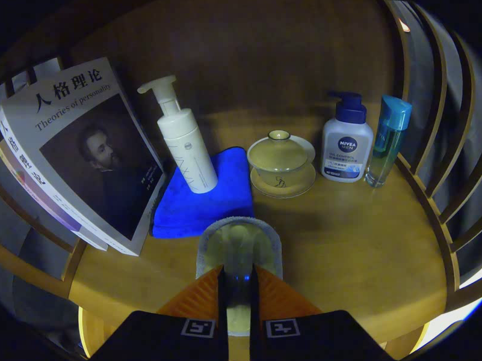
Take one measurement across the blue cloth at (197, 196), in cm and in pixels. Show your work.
True span ≈ 13.5 cm
Endpoints: (154, 212), (249, 179)
Span in the image = √((249 - 154)² + (212 - 179)²) = 101 px
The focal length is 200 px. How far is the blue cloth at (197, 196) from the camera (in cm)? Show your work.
Depth = focal length × true span / span in the image = 200 × 13.5 / 101 = 26.7 cm
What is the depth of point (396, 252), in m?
0.155
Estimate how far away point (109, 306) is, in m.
0.168
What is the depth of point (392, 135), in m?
0.158
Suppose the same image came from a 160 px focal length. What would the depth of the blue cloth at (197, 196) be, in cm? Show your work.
Depth = focal length × true span / span in the image = 160 × 13.5 / 101 = 21.4 cm
